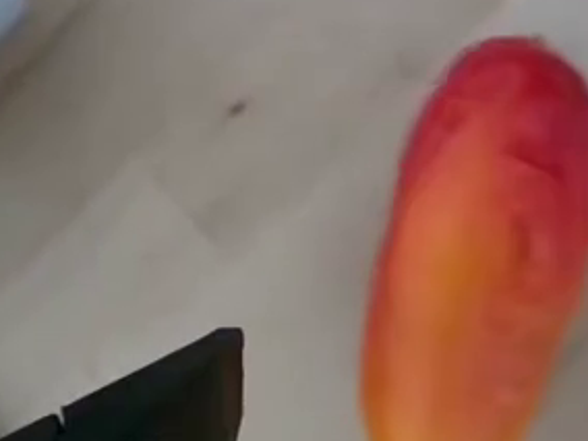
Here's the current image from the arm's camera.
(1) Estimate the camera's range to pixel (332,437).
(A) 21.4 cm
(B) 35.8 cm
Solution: (A)
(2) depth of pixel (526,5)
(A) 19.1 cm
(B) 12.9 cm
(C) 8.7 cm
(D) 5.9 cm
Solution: (A)
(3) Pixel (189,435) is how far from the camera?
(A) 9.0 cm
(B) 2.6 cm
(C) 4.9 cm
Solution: (A)
